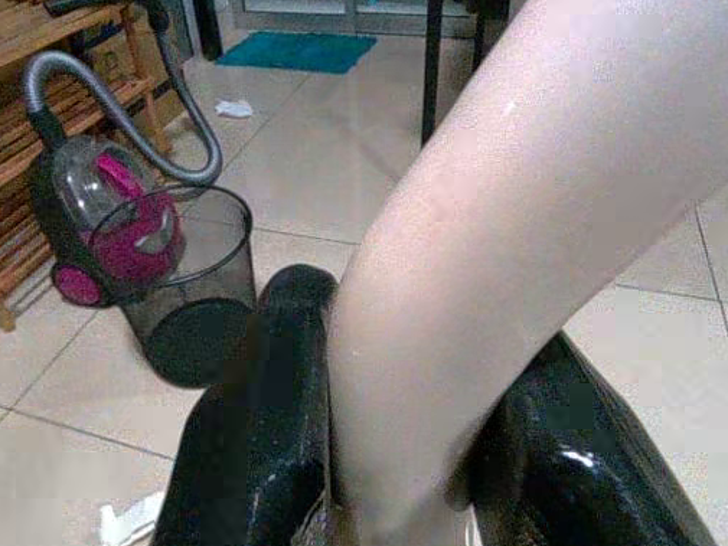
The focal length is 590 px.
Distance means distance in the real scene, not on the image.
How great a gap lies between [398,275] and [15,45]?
109.7cm

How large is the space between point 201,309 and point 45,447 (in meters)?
0.312

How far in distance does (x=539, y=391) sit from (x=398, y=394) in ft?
0.048

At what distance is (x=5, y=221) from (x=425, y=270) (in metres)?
1.250

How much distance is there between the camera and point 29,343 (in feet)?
3.290

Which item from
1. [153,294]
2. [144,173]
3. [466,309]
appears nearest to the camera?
[466,309]

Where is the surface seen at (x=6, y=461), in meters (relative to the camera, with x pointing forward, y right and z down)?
(0.834, -0.514, 0.271)

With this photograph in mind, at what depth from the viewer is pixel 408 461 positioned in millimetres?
69

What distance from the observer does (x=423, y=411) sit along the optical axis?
6.5 centimetres

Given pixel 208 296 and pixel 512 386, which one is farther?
pixel 208 296

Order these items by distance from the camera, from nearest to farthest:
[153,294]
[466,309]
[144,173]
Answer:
1. [466,309]
2. [153,294]
3. [144,173]

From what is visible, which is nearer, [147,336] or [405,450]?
[405,450]

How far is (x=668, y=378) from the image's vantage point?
892 millimetres

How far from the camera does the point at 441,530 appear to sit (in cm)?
7.9

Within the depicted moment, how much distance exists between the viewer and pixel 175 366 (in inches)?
34.89

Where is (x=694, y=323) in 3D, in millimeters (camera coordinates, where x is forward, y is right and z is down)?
(968, 528, 79)

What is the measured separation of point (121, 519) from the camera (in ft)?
2.495

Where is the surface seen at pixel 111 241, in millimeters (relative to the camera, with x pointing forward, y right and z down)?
(960, -423, -54)

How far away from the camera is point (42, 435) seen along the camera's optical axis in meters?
0.862

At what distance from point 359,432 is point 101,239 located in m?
0.970

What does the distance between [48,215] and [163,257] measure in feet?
0.658

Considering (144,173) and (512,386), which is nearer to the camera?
(512,386)

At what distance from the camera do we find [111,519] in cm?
76.4
